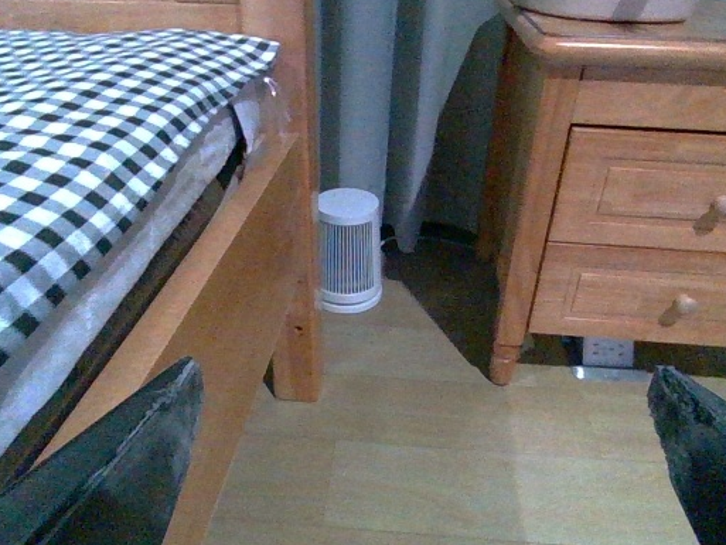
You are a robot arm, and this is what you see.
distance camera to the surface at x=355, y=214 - 856 millimetres.
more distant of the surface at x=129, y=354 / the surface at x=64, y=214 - The surface at x=129, y=354.
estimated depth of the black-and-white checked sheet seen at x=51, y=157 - 256 millimetres.
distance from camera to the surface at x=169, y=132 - 322 millimetres.
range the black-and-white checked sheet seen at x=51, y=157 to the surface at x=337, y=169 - 677 millimetres.
